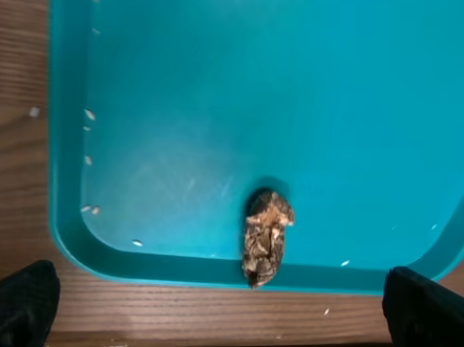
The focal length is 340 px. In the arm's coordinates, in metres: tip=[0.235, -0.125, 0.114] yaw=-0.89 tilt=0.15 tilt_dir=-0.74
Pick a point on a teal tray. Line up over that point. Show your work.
Teal tray: pixel (351, 90)
Going straight down, the gripper lands at: (191, 130)
Offset right in the image ≈ 0.096 m
Offset up in the image ≈ 0.022 m
Image right, in the arm's axes = (cos(yaw), sin(yaw)) = (cos(-0.89), sin(-0.89)) = (0.629, -0.777)
Image up, in the arm's axes = (-sin(yaw), cos(yaw)) = (0.777, 0.629)
Move = offset right × image right + offset up × image up = 0.096 × (0.629, -0.777) + 0.022 × (0.777, 0.629) = (0.077, -0.061) m
Goal = tip + move = (0.235, -0.125) + (0.077, -0.061) = (0.312, -0.186) m
Length of the move = √(0.077² + (-0.061)²) = 0.098 m
Already lined up (within 0.02 m)? 0.098 ≥ 0.02, so no
